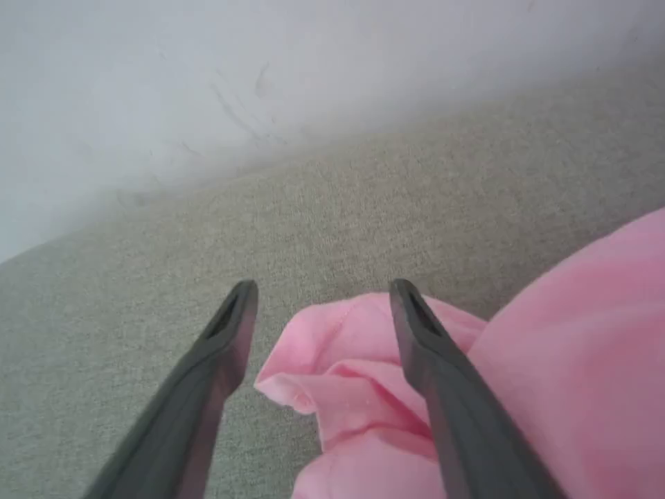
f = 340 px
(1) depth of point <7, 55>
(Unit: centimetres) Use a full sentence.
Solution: In camera coordinates, point <7, 55> has a depth of 23.2 centimetres.
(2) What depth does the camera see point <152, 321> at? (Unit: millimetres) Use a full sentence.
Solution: Measured from the camera, point <152, 321> is 215 millimetres away.
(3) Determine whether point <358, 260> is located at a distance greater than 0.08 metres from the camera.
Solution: Yes.
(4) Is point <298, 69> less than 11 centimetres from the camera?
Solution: No.
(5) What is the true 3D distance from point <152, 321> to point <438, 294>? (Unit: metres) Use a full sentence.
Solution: A straight line from point <152, 321> to point <438, 294> would be 0.174 metres long.
